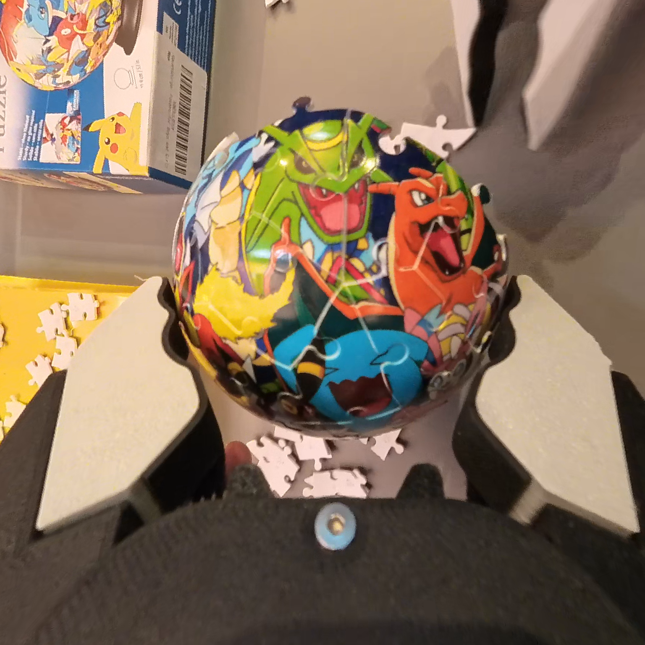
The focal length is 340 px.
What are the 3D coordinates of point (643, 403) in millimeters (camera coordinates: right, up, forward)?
(68, -16, 70)

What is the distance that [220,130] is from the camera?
0.231 metres

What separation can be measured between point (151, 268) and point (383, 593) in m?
0.276

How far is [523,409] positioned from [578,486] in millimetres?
15

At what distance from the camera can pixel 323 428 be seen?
98 millimetres

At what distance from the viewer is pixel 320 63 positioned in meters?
0.200

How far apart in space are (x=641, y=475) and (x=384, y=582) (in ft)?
0.161

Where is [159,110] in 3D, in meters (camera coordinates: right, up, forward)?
(-0.099, 0.131, 0.198)

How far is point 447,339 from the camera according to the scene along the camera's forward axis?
3.24 inches

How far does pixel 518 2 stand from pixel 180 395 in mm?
244

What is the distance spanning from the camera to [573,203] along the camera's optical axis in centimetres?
16.4

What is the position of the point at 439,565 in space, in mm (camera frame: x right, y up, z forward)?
(16, -32, 48)

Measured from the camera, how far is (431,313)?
0.078 m

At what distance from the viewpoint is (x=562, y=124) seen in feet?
0.524

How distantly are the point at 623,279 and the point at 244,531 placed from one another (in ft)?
0.665

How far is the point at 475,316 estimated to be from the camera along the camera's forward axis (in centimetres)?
8.5

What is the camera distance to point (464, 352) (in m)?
0.089

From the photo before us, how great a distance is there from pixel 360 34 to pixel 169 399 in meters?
0.230
